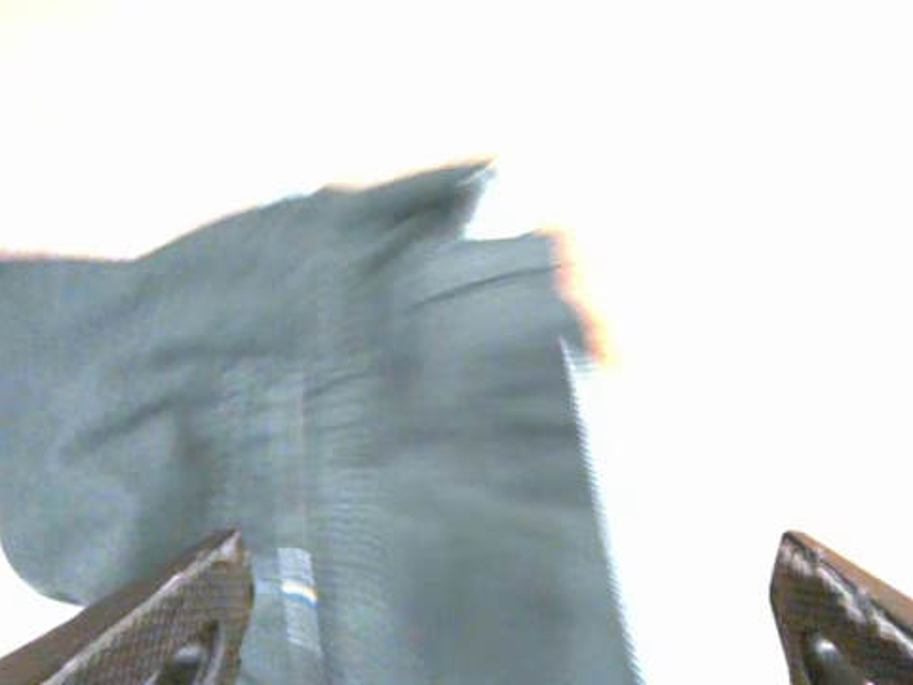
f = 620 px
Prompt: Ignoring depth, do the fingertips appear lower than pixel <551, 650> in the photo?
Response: No.

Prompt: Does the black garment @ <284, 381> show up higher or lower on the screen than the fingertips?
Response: In the frame, the black garment @ <284, 381> appears higher than the fingertips.

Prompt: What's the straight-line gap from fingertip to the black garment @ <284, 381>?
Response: Distance is 11.4 centimetres.

